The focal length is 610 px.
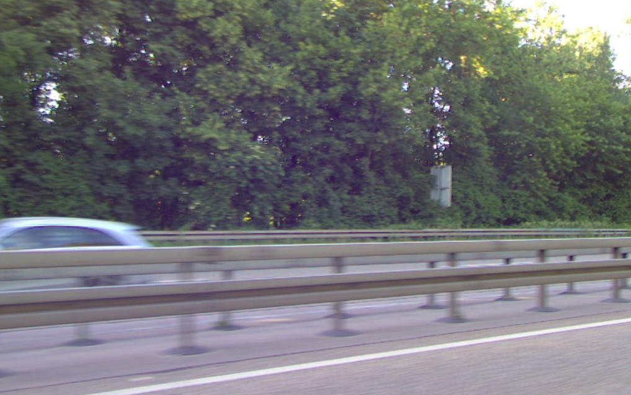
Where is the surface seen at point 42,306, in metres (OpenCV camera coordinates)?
(-2.41, 0.93, 5.18)

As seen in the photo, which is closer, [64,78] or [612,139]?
[64,78]

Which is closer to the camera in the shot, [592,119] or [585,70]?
[592,119]

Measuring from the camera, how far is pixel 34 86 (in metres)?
21.7

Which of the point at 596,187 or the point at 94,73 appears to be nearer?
the point at 94,73

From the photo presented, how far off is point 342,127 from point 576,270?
63.1 feet

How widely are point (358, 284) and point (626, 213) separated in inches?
1524

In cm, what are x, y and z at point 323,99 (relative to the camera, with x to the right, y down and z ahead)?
(31, -425, 2756)

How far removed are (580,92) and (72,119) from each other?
111 ft

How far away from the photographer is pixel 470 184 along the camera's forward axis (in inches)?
1330

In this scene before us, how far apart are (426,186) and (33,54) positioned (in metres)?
19.1

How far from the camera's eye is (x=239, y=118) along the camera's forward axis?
26.3m

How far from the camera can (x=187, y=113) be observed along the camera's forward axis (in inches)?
974

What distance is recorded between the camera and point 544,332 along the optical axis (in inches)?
281

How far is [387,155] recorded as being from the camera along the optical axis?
1272 inches

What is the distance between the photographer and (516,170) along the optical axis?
3588 centimetres

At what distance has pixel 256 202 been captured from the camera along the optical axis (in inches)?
979

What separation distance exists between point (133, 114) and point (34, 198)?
4556 millimetres

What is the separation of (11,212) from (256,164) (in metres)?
9.34

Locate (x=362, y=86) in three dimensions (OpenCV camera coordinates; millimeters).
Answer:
(1975, -4584, 26685)

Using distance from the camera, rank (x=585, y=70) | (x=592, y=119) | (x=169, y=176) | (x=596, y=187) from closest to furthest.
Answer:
1. (x=169, y=176)
2. (x=592, y=119)
3. (x=596, y=187)
4. (x=585, y=70)

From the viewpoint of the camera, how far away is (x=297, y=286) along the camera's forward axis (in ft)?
22.4

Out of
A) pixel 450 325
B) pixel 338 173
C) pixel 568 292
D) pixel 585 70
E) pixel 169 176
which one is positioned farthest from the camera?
pixel 585 70
